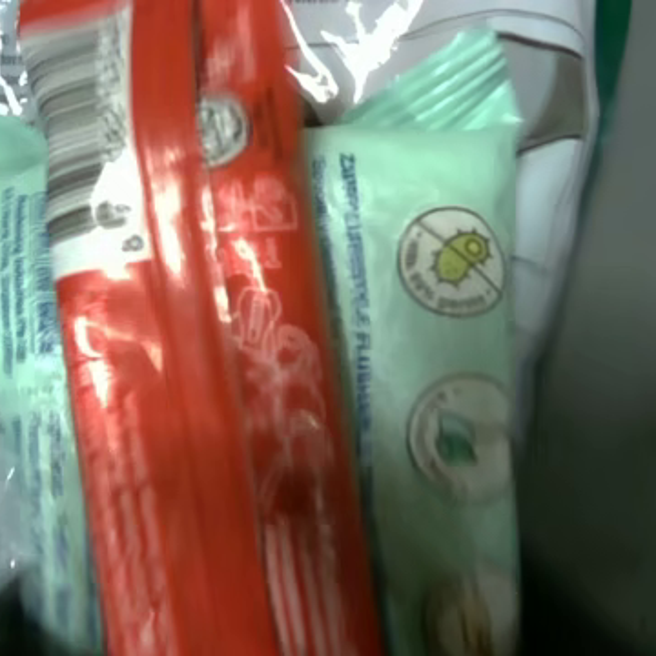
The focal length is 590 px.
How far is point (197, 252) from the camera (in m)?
0.062
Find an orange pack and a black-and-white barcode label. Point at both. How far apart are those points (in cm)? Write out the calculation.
Orange pack: at (215, 456), depth ≈ 6.0 cm
Black-and-white barcode label: at (77, 62), depth ≈ 6.9 cm
Offset across the image ≈ 4.8 cm
Depth offset = 6.9 - 6.0 = 0.9 cm
Total distance = √(offset across the image² + depth offset²) = √(4.8² + 0.9²) = 4.9 cm
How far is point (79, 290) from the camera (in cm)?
6.3
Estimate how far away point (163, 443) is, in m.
0.060
